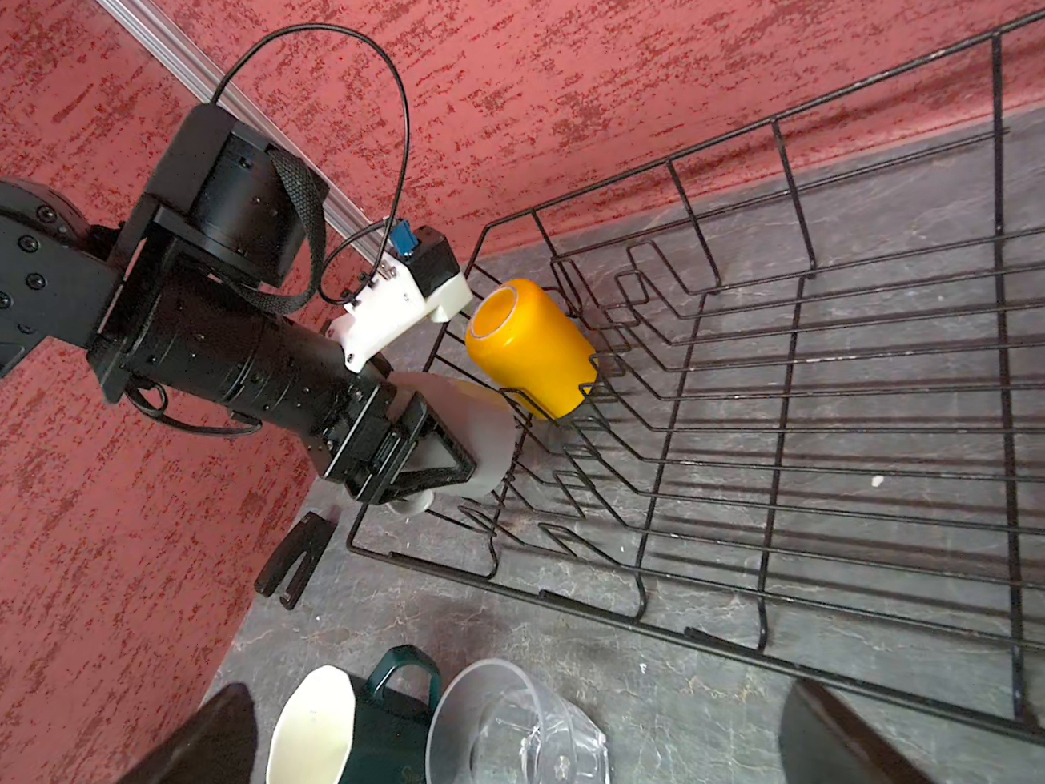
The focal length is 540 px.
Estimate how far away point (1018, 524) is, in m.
0.28
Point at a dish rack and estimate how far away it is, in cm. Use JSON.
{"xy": [896, 468], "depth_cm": 32.5}
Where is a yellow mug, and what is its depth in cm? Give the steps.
Pixel: (528, 344)
Edges: (484, 299), (580, 402)
Span in the image = √((580 − 484)² + (402 − 299)²) = 141 px
Actual span ≈ 11.6 cm
Distance = focal length × actual span ÷ span in the image = 540 × 11.6 ÷ 141 = 44.4 cm
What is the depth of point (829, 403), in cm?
36.8
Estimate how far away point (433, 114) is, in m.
0.62
